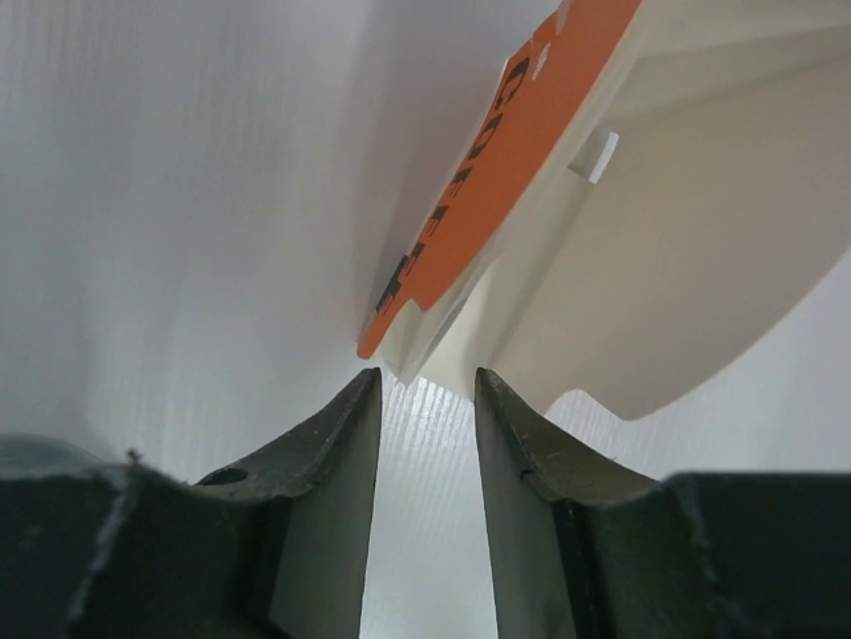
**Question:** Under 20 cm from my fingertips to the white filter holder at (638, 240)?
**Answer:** Yes

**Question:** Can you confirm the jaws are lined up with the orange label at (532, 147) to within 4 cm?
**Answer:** No

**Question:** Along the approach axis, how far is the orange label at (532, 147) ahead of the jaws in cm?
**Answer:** 1.4 cm

